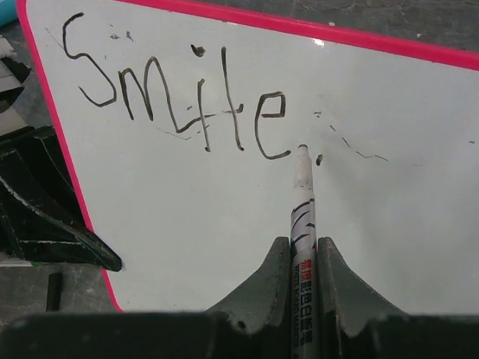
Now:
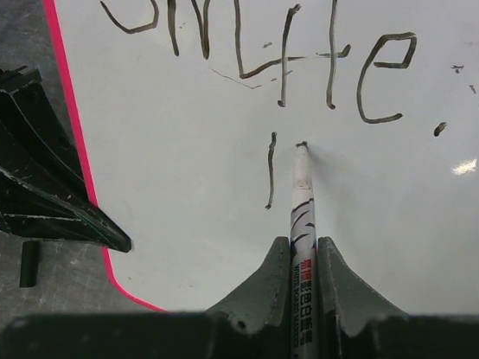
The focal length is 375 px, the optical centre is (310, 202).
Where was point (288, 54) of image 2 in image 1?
[204, 113]
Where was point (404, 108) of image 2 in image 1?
[290, 146]
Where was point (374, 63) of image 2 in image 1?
[262, 115]
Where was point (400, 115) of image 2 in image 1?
[289, 151]
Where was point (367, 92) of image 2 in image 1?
[262, 136]
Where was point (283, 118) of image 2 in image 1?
[210, 160]
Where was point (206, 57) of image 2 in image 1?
[151, 119]
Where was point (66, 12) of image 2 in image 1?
[57, 96]
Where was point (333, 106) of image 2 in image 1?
[242, 149]
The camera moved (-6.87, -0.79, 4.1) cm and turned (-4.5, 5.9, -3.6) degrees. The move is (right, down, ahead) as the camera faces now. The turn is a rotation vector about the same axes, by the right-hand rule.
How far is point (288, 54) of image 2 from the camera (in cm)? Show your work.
Match in image 1: (204, 113)
Lens distortion: small
With the camera's turn undone = (204, 113) rotated by (4.5, -5.9, 3.6) degrees = (165, 69)
Disparity in x = 165 - 288 = -123 px
Pixels from centre = 165 - 310 = -145 px
Depth = (focal length * move right - pixels from centre * move ahead) / disparity = (375 * (-6.87) - (-145) * 4.1) / (-123) = (-2576.25 - (-594.5)) / (-123) = -1981.75 / (-123) = 16.1 cm
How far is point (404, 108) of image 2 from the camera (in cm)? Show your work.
Match in image 1: (290, 146)
Lens distortion: small
With the camera's turn undone = (290, 146) rotated by (4.5, -5.9, 3.6) degrees = (255, 112)
Disparity in x = 255 - 404 = -149 px
Pixels from centre = 255 - 310 = -55 px
Depth = (focal length * move right - pixels from centre * move ahead) / disparity = (375 * (-6.87) - (-55) * 4.1) / (-149) = (-2576.25 - (-225.5)) / (-149) = -2350.75 / (-149) = 15.8 cm
